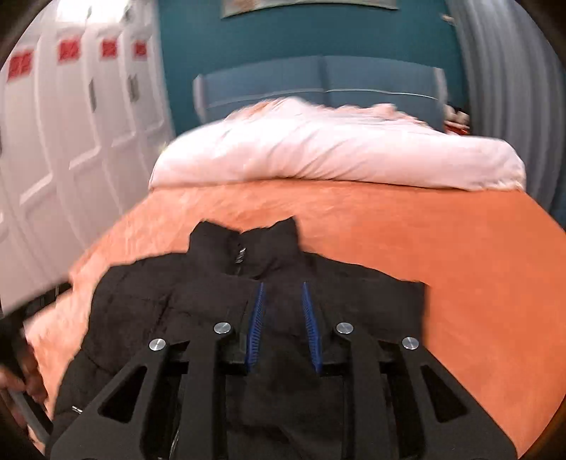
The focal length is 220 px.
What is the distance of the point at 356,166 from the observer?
61.8 cm

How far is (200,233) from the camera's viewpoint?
1.292ft

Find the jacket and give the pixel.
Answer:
(184, 301)

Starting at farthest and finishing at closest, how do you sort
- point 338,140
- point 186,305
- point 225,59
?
point 225,59 > point 338,140 > point 186,305

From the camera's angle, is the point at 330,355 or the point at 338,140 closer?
the point at 330,355

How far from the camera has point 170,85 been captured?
1462mm

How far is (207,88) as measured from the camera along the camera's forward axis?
1.34 metres

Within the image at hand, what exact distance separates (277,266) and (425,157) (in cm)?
58.1

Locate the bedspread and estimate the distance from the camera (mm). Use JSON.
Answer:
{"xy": [460, 248], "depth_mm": 339}

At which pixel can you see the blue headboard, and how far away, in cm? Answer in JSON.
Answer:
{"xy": [318, 78], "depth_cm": 122.2}

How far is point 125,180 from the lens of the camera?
1.24 m

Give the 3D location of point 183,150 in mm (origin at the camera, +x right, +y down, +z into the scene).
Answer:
(-407, -322, 771)

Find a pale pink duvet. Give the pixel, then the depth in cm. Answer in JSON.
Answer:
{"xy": [336, 159], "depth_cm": 62.9}

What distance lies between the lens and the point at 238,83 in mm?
1304

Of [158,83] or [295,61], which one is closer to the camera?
[295,61]

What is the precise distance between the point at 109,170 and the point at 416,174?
1682mm

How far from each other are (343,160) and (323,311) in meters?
0.61

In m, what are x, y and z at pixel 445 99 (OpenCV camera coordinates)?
(1.257, -1.020, 1.099)

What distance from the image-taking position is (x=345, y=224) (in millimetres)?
465

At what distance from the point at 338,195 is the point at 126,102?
1679 millimetres

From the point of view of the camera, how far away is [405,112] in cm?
117.0
